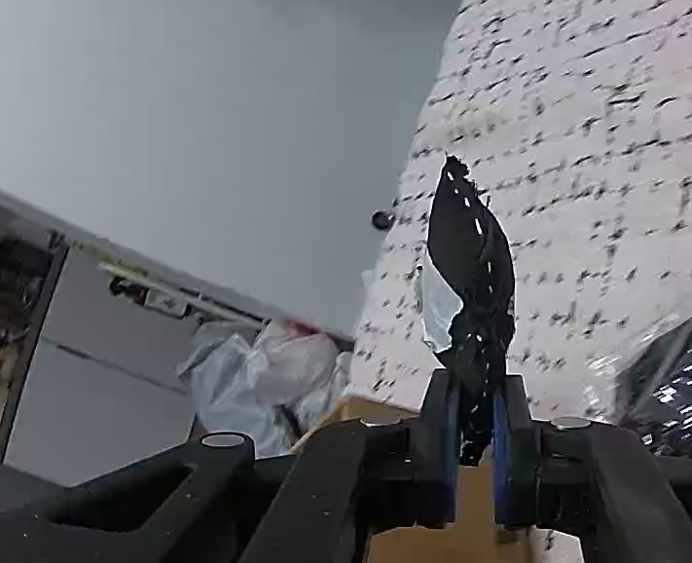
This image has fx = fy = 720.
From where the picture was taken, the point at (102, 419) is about 249.6 cm away.
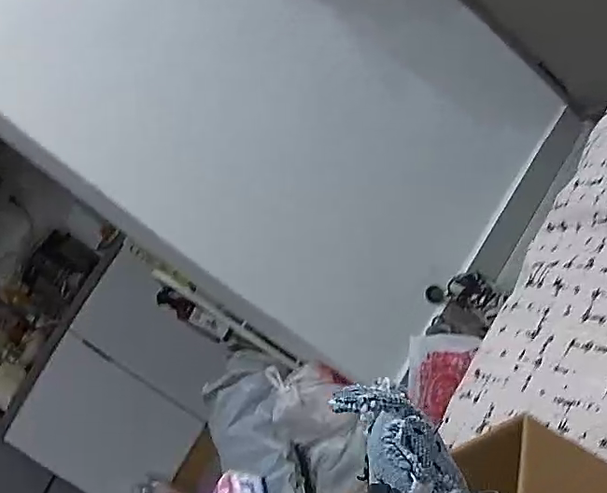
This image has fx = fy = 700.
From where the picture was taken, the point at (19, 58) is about 131.6 cm away.
